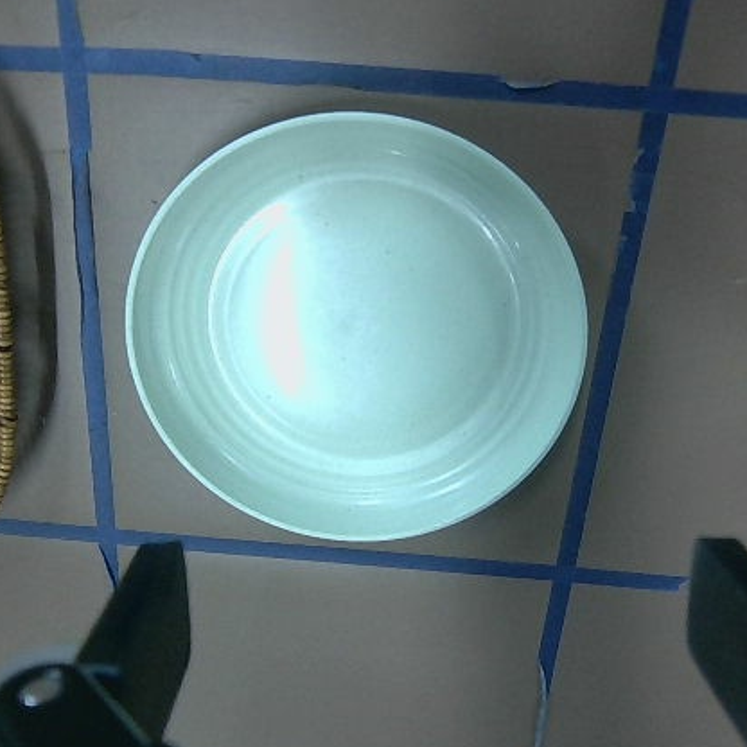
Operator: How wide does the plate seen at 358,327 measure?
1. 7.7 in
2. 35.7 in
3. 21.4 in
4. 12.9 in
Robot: 1. 7.7 in
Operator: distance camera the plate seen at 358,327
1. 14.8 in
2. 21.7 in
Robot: 1. 14.8 in
